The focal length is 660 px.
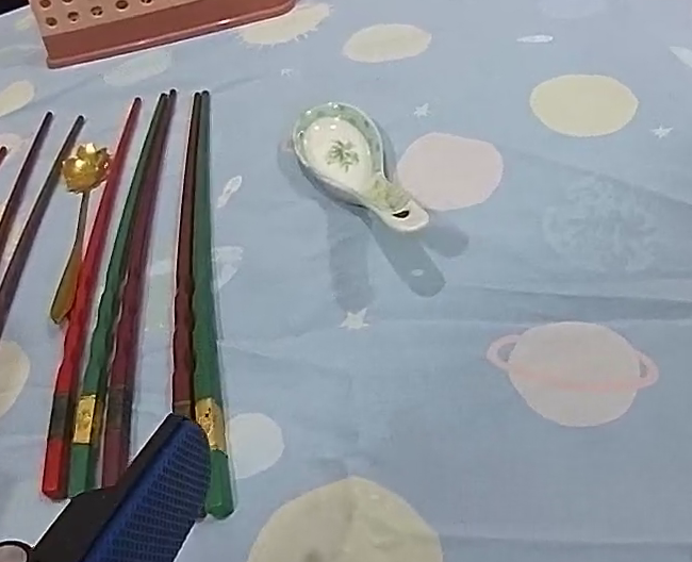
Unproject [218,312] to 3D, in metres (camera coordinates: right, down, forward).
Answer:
(-0.047, 0.012, 0.242)

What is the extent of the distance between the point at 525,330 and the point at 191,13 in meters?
0.314

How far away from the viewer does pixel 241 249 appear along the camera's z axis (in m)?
0.261

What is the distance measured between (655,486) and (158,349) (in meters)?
0.172

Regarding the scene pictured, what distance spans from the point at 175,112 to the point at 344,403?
210mm

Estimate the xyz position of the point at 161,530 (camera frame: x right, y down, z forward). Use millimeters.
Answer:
(-31, 40, 99)

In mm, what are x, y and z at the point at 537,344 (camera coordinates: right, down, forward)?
(61, 21, 208)

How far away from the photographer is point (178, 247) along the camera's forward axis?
26.6cm

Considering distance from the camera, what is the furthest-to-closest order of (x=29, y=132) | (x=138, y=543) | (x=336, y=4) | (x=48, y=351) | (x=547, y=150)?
(x=336, y=4)
(x=29, y=132)
(x=547, y=150)
(x=48, y=351)
(x=138, y=543)

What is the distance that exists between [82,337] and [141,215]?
0.065 m

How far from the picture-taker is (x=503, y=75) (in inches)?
12.50

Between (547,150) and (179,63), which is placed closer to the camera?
(547,150)

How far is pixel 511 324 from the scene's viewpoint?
0.707 feet

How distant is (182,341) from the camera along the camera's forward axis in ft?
0.758

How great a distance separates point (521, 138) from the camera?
280mm

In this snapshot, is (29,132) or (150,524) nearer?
(150,524)

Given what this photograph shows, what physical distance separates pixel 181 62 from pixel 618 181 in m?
0.268

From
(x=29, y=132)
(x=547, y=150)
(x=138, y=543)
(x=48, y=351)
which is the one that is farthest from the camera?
(x=29, y=132)

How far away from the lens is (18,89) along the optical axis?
0.404 metres

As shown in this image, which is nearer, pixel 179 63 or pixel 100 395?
pixel 100 395

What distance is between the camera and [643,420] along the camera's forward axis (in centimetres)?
18.1

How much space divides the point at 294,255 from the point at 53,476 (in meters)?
0.122

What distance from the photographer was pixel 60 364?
237 millimetres
